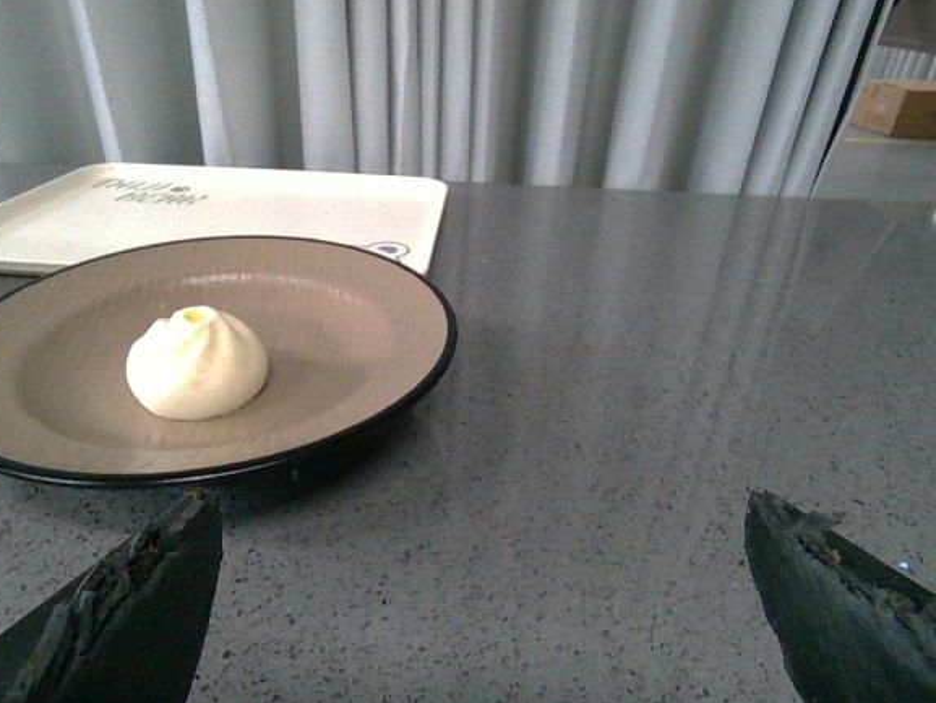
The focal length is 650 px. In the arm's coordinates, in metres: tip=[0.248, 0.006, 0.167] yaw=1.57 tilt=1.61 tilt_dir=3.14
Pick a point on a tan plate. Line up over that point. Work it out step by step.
Tan plate: pixel (25, 393)
Where the gripper would land: below the image
Error right in the image ≈ -0.169 m
Error up in the image ≈ 0.149 m
Image right, in the arm's axes = (cos(yaw), sin(yaw)) = (cos(1.57), sin(1.57)) = (0.001, 1.000)
Image up, in the arm's axes = (-sin(yaw), cos(yaw)) = (-1.000, 0.001)
Move = error right × image right + error up × image up = -0.169 × (0.001, 1.000) + 0.149 × (-1.000, 0.001) = (-0.149, -0.169) m
Target = tip + move = (0.248, 0.006) + (-0.149, -0.169) = (0.099, -0.163) m
Length of the move = √((-0.149)² + (-0.169)²) = 0.225 m
Already lined up (within 0.02 m)? 0.225 ≥ 0.02, so no
